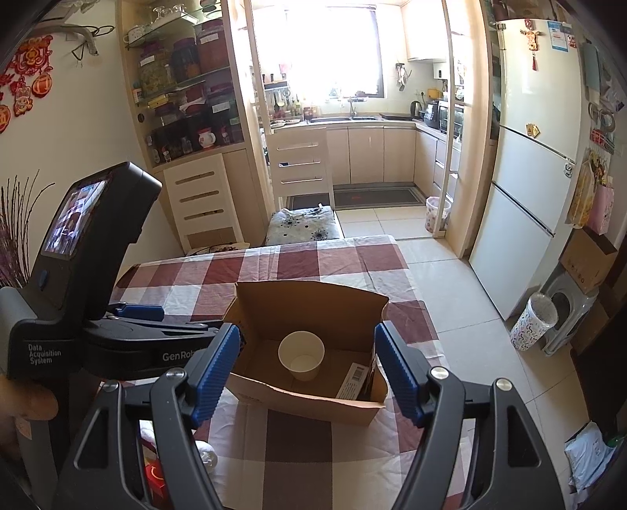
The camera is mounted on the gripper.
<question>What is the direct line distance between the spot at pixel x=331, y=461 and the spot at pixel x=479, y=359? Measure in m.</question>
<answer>1.15</answer>
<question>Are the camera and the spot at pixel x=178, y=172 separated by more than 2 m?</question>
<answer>No.</answer>
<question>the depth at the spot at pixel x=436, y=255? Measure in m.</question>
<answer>1.62</answer>
